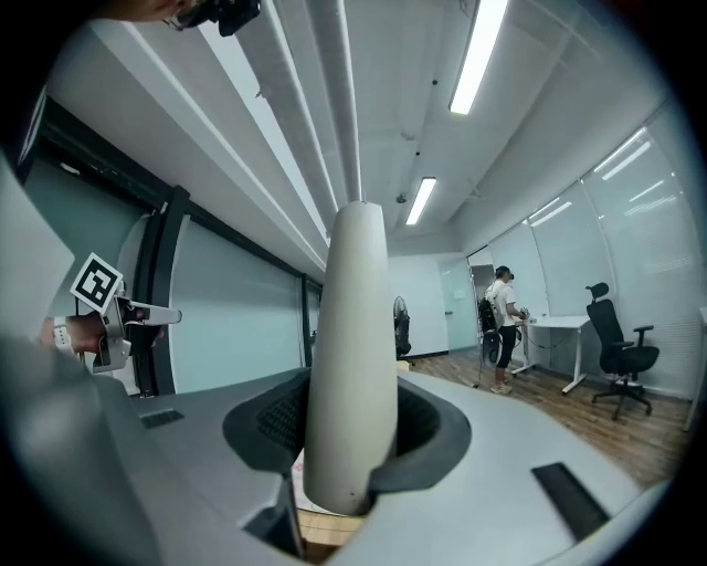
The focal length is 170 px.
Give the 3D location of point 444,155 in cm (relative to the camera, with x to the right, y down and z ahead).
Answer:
(139.6, -193.0, 193.9)

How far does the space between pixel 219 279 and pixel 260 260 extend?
478mm

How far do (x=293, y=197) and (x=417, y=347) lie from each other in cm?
371.3

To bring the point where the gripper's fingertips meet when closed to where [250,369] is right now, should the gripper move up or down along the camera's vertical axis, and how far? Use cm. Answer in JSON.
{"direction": "down", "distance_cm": 55.6}

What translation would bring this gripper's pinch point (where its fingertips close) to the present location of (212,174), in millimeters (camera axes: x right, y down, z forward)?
(-548, -496, 375)

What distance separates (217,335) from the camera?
0.787 metres

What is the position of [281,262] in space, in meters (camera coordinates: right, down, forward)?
(-0.680, -0.214, 1.549)

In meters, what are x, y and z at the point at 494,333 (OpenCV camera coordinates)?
(1.733, 0.591, 1.620)

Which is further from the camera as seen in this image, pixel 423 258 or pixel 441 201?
pixel 423 258

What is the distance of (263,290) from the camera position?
132.9cm

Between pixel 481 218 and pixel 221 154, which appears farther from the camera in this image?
pixel 481 218

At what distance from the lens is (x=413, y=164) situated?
7.074 ft

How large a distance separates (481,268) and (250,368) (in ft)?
15.799

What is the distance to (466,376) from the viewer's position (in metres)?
2.145

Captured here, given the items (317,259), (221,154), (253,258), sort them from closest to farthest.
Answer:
1. (221,154)
2. (253,258)
3. (317,259)

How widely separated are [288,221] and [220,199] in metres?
0.575

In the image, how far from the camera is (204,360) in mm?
668

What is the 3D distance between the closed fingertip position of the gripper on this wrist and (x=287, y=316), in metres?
1.762

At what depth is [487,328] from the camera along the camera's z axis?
1737mm

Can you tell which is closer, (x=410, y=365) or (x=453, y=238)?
(x=410, y=365)

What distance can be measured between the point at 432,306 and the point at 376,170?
9.936 ft

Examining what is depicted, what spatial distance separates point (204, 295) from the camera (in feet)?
2.437

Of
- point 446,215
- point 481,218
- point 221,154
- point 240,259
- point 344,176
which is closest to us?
point 221,154

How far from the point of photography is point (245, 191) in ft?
2.095

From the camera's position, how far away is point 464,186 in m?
2.542

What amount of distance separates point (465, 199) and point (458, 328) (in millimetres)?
2878

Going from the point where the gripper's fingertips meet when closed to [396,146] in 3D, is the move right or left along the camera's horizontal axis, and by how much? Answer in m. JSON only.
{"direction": "right", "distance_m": 0.595}
